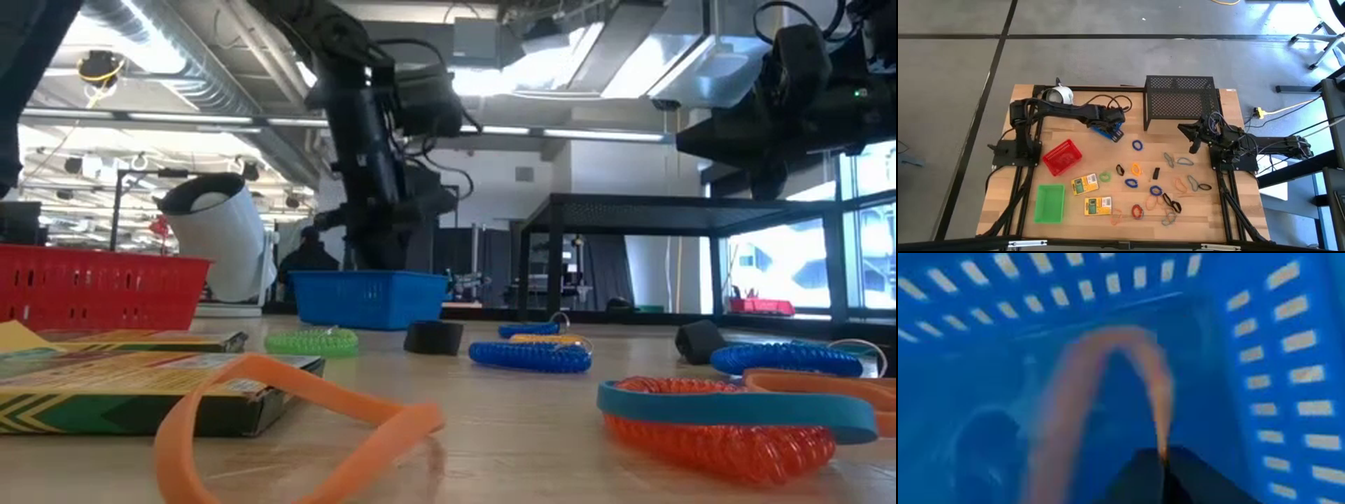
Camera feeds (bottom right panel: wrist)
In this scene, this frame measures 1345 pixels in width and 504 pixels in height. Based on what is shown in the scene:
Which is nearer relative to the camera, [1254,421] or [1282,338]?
[1282,338]

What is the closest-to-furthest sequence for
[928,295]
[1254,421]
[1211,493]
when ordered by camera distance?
1. [1211,493]
2. [928,295]
3. [1254,421]

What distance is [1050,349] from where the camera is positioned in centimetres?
14.8

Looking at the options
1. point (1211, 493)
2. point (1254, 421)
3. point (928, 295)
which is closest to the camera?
point (1211, 493)

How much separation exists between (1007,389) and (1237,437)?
0.215ft

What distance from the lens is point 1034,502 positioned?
14.7 centimetres

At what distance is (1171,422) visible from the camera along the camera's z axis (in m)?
0.147

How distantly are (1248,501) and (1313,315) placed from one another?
42 mm

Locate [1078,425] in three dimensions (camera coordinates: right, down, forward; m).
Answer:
(-0.012, 0.013, 0.147)

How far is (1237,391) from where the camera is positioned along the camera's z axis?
14.4 centimetres

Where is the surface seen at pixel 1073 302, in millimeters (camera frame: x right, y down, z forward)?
(-13, -20, 138)

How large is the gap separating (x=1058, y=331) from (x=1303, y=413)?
2.75 inches

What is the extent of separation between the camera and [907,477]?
0.484 ft

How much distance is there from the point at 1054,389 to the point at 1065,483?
0.027 metres

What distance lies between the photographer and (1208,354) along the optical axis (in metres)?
0.146

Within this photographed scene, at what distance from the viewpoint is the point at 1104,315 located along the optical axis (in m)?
0.148

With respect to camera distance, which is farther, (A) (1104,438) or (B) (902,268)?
(A) (1104,438)

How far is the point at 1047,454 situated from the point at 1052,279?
2.03 inches

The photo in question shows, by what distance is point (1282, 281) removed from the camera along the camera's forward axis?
0.110 meters

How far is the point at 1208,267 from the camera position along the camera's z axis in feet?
0.442

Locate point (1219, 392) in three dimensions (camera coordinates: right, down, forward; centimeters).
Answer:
(2.7, 0.4, 14.5)

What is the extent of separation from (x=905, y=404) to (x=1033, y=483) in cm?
4.3

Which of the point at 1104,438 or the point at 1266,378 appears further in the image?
the point at 1104,438
